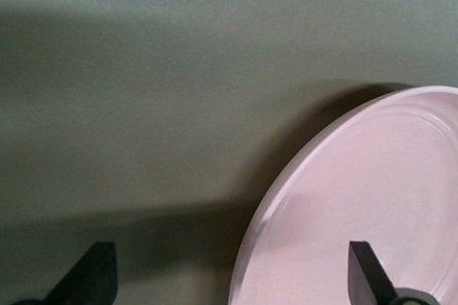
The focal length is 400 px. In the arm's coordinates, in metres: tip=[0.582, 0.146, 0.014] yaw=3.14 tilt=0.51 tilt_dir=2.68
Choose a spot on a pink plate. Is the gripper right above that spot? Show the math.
Pink plate: at (412, 175)
Where the gripper would land: (214, 223)
Error right in the picture: about 0.121 m
Error up in the picture: about -0.005 m (as if seen from straight overhead; perspective puts the point's pixel above the landing spot)
Picture right, in the arm's axes = (cos(yaw), sin(yaw)) = (cos(3.14), sin(3.14)) = (-1.000, 0.002)
Picture up, in the arm's axes = (-sin(yaw), cos(yaw)) = (-0.002, -1.000)
Move = error right * picture right + error up * picture up = 0.121 * (-1.000, 0.002) + (-0.005) * (-0.002, -1.000) = (-0.121, 0.005) m
Target = tip + move = (0.582, 0.146) + (-0.121, 0.005) = (0.461, 0.151) m
Length of the move = sqrt((-0.121)^2 + 0.005^2) = 0.121 m
Lined up (within 0.02 m)? 0.121 >= 0.02, so no
